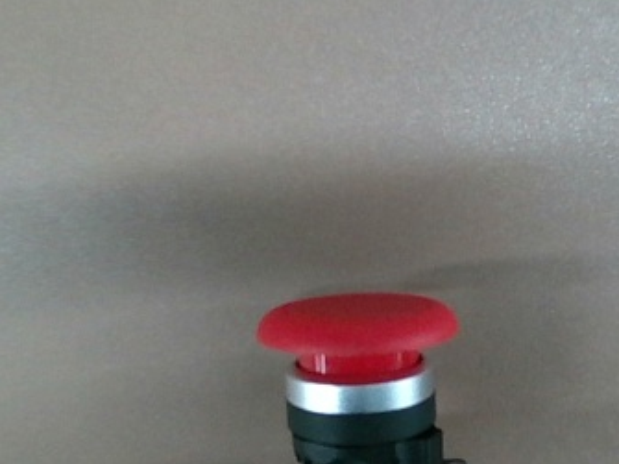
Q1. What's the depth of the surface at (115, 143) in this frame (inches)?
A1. around 7.2 inches

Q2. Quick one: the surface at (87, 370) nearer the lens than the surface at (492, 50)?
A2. no

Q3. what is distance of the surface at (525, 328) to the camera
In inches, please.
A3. around 6.6 inches

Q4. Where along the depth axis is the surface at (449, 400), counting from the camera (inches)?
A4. around 6.8 inches

